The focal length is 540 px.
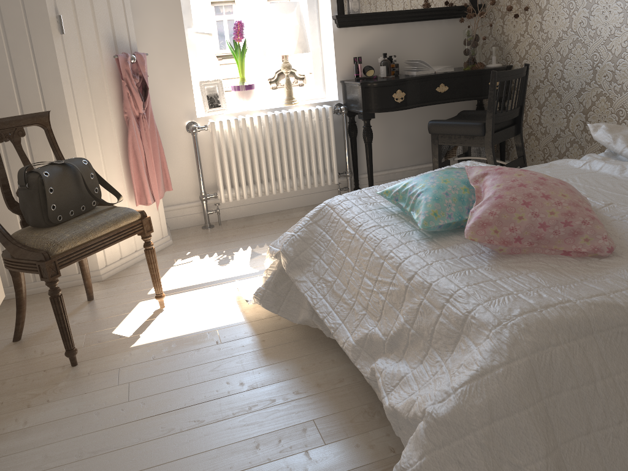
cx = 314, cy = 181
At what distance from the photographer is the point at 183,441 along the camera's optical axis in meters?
1.55

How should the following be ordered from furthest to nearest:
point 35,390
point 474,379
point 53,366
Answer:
point 53,366
point 35,390
point 474,379

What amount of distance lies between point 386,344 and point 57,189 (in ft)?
4.60

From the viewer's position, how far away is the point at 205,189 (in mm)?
3510

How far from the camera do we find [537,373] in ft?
3.30

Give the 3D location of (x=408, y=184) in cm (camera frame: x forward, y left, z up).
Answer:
(174, -30, -1)

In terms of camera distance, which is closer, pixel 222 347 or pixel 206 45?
pixel 222 347

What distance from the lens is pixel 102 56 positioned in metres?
2.74

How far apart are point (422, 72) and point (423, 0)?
0.56 metres

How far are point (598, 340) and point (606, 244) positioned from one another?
12.8 inches

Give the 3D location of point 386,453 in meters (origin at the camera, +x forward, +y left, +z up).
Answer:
(1.44, -0.19, -0.73)

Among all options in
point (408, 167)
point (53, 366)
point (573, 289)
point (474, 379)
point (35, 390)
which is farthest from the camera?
point (408, 167)

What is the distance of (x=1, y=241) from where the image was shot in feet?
6.62

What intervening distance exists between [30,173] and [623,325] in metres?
1.97

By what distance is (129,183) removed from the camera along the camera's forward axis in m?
2.93

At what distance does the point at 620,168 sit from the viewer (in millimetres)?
2069

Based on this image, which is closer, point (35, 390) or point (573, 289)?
point (573, 289)

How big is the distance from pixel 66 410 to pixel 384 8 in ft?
9.71

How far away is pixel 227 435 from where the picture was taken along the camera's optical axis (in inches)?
61.5

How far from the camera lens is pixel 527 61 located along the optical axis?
3.47m

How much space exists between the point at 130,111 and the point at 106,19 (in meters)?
0.48

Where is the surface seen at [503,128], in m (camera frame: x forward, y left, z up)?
(3.08, -1.08, 0.30)

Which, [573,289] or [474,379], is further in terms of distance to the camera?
[573,289]
